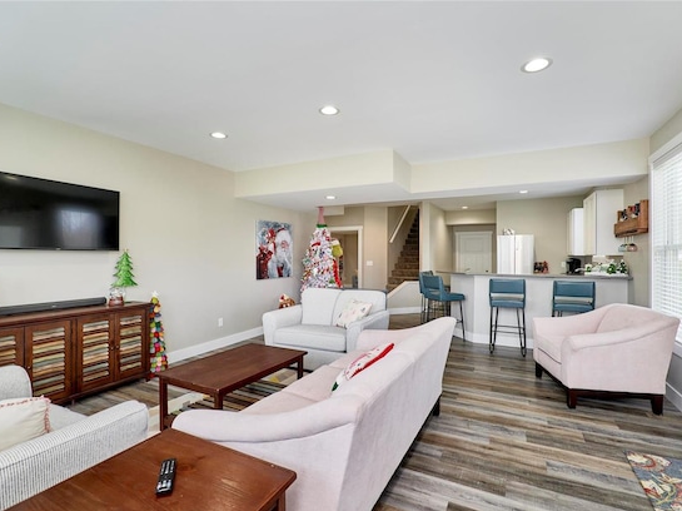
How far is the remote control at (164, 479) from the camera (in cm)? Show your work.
Opposite edges: (170, 458), (163, 496)
Actual size across the line of sight ≈ 11.3 cm
Apparent size = √((170 - 163)² + (496 - 458)²) = 39 px
Focal length ≈ 340 px
Depth = focal length · actual size / apparent size = 340 · 11.3 / 39 = 98.5 cm
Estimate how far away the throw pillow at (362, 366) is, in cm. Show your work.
Opposite edges: (331, 388), (394, 344)
Actual size across the line of sight ≈ 43.2 cm
Apparent size = √((394 - 331)² + (388 - 344)²) = 77 px
Depth = focal length · actual size / apparent size = 340 · 43.2 / 77 = 190.8 cm
